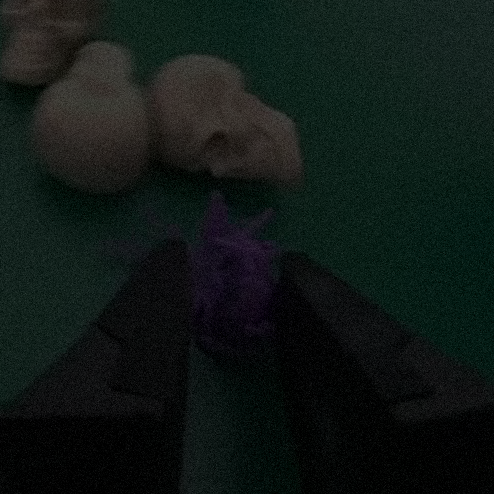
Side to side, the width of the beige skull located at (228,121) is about 1.1 in.
